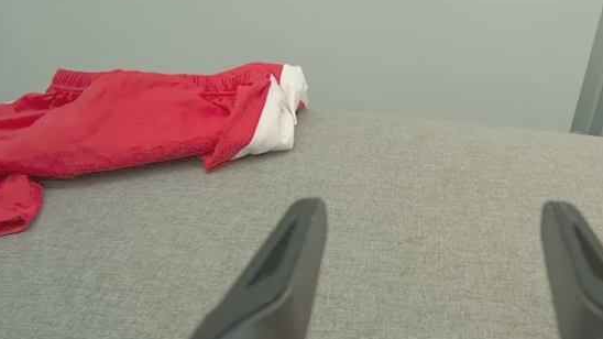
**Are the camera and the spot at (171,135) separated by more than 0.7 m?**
no

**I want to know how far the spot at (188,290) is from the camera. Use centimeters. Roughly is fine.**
approx. 28 cm

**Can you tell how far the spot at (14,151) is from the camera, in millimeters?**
approx. 363 mm

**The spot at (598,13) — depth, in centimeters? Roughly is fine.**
approx. 68 cm

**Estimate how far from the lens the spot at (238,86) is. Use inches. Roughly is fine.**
approx. 16 in

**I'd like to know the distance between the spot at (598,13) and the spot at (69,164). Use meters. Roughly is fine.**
approx. 0.66 m

